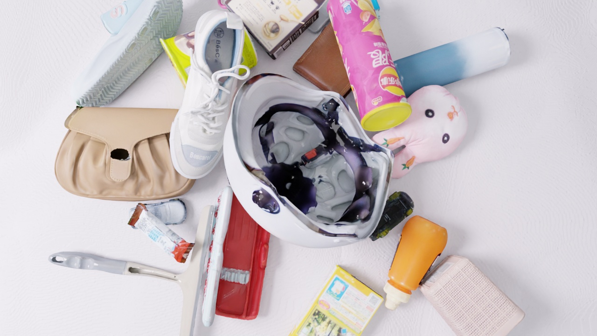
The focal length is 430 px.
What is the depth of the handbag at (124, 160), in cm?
65.6
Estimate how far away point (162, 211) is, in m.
0.664
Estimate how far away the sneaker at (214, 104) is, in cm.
59.3
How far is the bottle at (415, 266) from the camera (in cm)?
65.5
